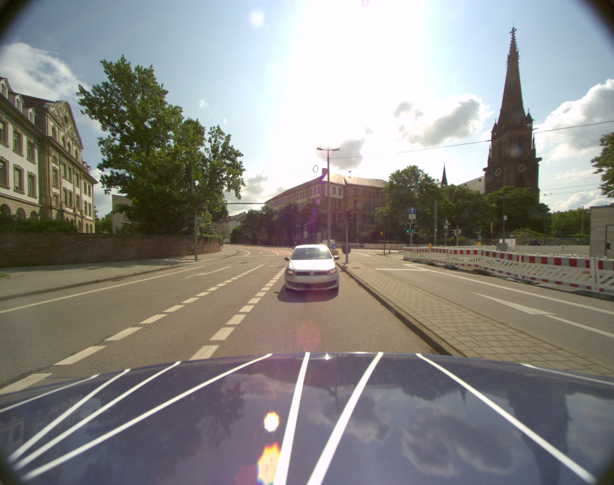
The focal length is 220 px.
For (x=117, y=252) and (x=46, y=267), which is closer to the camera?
(x=46, y=267)

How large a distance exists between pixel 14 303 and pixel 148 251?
14.4 metres

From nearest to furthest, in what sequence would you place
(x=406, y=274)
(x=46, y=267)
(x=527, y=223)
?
1. (x=406, y=274)
2. (x=46, y=267)
3. (x=527, y=223)

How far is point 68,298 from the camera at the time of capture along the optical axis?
279 inches

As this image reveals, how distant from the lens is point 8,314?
5.62 metres

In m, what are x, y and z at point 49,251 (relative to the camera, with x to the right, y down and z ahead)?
(-17.30, 0.41, 14.40)

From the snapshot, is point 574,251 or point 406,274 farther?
point 574,251

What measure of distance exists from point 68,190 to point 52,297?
1644 inches

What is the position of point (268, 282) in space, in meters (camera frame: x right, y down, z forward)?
(-1.62, 1.57, 8.89)

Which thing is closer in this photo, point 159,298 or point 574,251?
point 159,298

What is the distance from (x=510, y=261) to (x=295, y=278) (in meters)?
8.82

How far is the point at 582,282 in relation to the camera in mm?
9131

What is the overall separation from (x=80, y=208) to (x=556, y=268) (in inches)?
2369

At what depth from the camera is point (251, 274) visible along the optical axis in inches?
452

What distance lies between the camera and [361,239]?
57182mm

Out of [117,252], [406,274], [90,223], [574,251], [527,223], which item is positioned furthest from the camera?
[527,223]

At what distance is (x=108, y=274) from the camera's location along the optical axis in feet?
38.6

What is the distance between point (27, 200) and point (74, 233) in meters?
19.2

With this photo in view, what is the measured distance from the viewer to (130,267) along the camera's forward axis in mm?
14970

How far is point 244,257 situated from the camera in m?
24.1

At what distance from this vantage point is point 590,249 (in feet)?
28.8

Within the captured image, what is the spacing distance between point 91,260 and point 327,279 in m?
19.7

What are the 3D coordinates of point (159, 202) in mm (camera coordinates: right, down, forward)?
(-14585, -4169, 21189)
